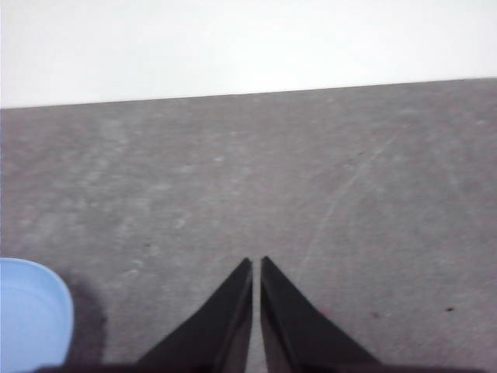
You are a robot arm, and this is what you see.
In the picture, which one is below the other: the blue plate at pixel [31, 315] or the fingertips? the blue plate at pixel [31, 315]
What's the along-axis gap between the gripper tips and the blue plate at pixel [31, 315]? 10.4 cm
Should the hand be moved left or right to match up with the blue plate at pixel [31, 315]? left
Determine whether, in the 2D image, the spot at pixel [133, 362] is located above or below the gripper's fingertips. below
